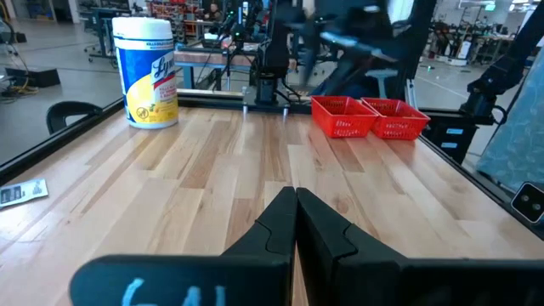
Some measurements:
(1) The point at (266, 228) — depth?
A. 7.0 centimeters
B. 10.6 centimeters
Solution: A
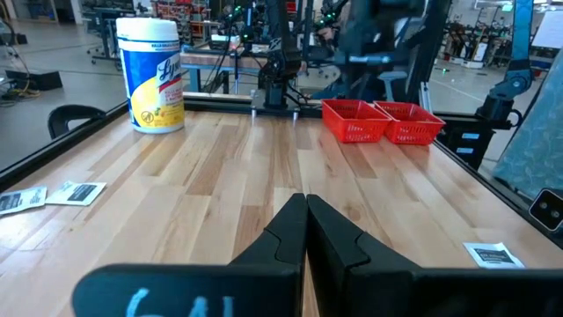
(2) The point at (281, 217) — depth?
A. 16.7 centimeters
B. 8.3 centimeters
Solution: B
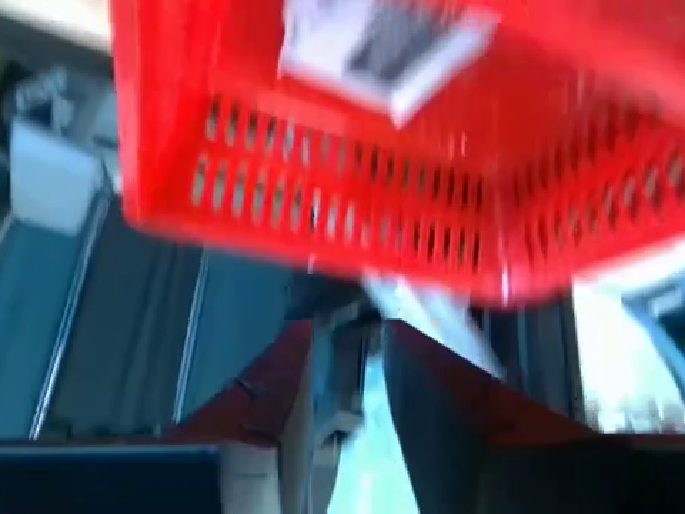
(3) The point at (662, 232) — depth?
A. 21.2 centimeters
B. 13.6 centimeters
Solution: B
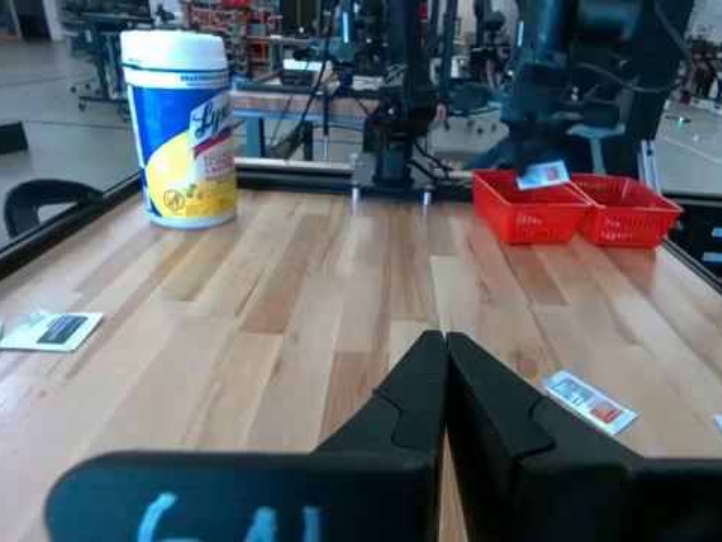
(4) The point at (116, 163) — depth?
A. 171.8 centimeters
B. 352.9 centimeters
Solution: B
